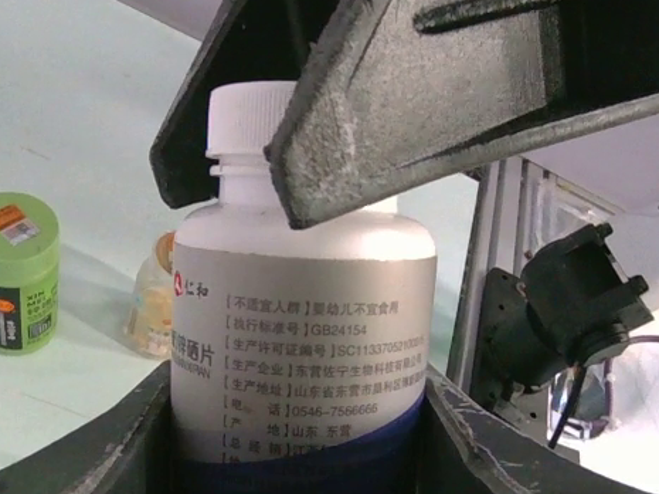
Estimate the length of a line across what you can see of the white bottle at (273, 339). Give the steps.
Actual size ~ 4.8 cm
Endpoints: (174, 330), (426, 353)
Apparent size = sqrt((426 - 174)**2 + (353 - 330)**2) = 253 px
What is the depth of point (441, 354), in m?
0.532
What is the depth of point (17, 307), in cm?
35.5
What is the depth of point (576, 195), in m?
0.748
